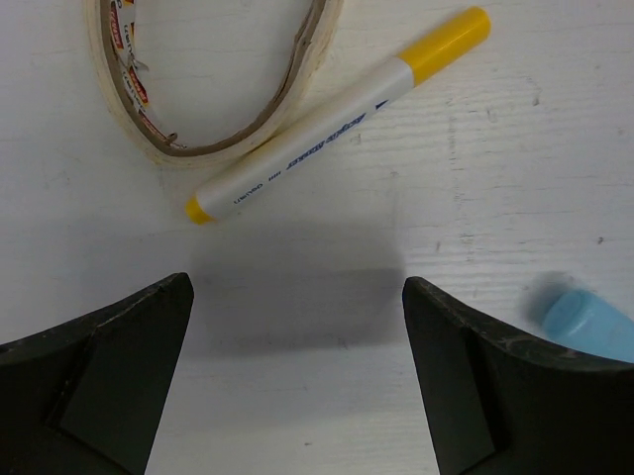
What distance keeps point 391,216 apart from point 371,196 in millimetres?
11

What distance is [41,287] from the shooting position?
0.155 metres

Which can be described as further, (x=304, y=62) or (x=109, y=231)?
(x=109, y=231)

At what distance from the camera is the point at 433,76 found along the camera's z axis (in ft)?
0.457

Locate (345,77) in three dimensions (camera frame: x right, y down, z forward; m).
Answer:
(0.013, -0.059, 0.139)

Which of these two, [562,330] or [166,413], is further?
[166,413]

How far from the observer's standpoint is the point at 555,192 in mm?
150

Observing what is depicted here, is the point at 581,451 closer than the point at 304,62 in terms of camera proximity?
Yes

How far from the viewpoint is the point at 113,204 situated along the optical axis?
0.148 metres

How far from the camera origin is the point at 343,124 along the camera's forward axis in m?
0.134

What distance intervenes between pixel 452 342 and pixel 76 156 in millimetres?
143

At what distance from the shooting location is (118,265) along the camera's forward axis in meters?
0.153

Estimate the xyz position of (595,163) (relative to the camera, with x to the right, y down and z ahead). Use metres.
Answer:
(0.110, -0.030, 0.148)

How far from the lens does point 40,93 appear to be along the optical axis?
13.8 cm

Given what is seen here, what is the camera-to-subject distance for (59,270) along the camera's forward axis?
153 mm

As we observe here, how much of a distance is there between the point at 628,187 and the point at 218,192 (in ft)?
0.516

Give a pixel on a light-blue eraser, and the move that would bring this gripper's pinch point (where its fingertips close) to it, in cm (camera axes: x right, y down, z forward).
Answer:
(589,322), offset (11.1, 1.4, -0.4)

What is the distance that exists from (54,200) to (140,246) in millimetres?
36

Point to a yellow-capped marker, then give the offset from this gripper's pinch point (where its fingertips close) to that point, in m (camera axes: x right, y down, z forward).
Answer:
(337, 114), offset (0.015, -0.060, -0.016)
